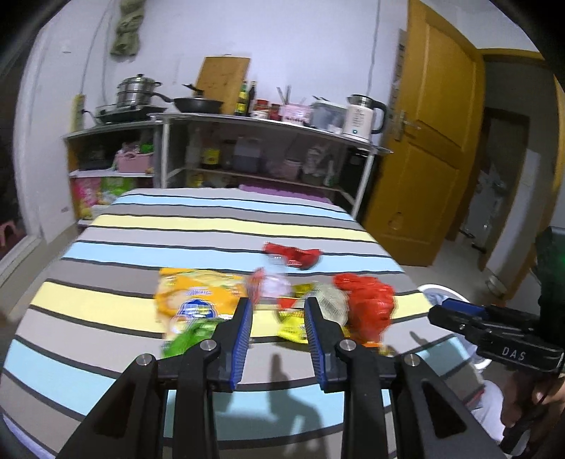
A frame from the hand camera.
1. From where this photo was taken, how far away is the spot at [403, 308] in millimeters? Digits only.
269
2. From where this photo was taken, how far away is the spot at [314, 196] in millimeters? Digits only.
1272
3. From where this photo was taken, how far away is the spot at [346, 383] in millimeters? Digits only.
63
